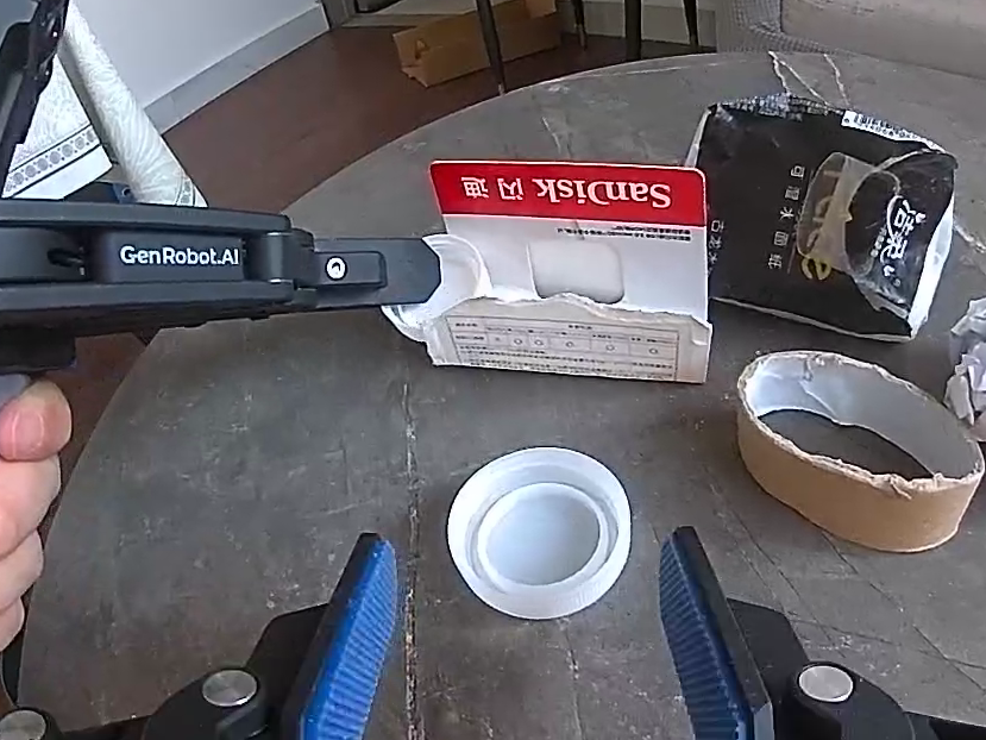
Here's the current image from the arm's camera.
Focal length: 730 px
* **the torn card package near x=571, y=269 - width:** 2.9 inches
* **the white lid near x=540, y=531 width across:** 1.7 inches
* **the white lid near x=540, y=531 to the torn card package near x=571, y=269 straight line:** 3.1 inches
